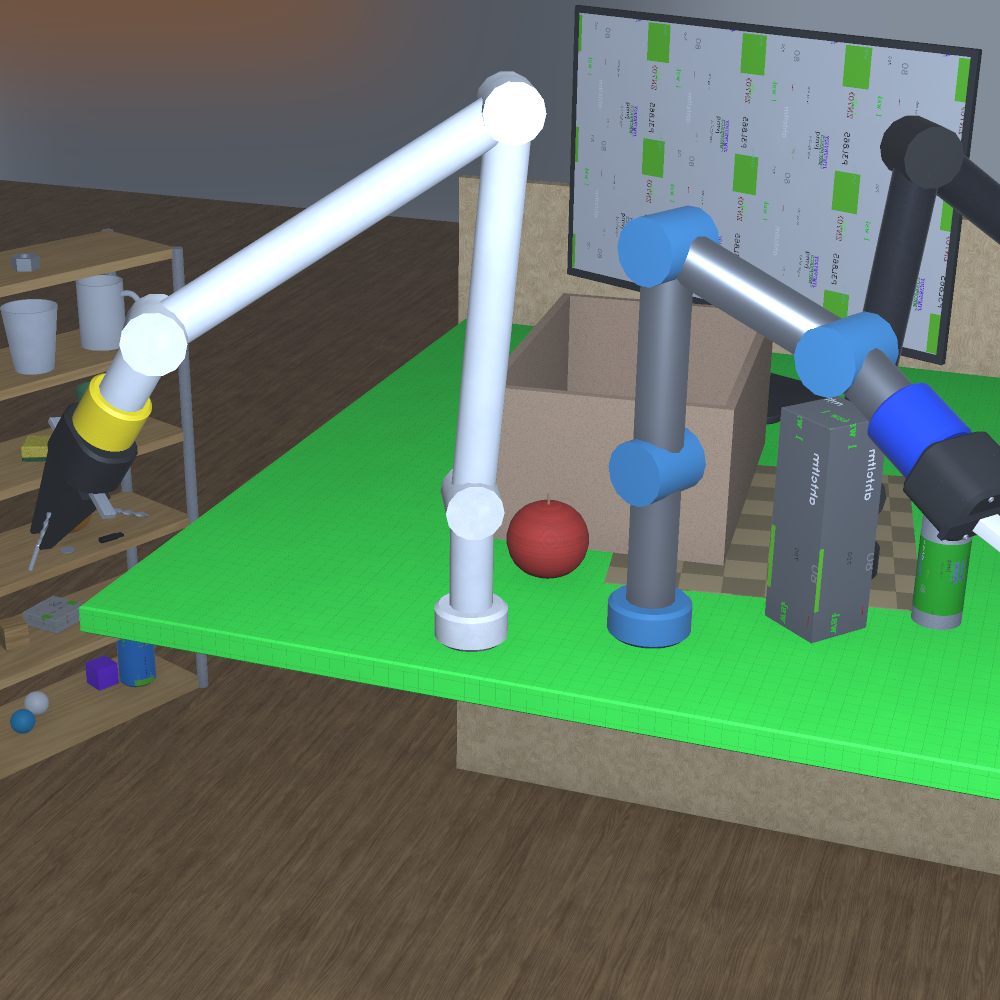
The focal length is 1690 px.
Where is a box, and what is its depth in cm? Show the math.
Position in the image: (823, 520)
Edges: (773, 515), (876, 523)
Apparent span = sqrt((876 - 773)^2 + (523 - 515)^2) = 103 px
True span ≈ 9.5 cm
Depth = focal length * true span / apparent span = 1690 * 9.5 / 103 = 155.9 cm
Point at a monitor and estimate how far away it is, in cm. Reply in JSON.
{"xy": [761, 153], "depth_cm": 213.6}
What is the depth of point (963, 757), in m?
1.40
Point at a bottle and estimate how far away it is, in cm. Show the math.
Position in the image: (940, 580)
Edges: (916, 570), (966, 577)
Apparent span = sqrt((966 - 916)^2 + (577 - 570)^2) = 50 px
True span ≈ 4.6 cm
Depth = focal length * true span / apparent span = 1690 * 4.6 / 50 = 155.5 cm
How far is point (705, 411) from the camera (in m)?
1.69
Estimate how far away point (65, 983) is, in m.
2.35
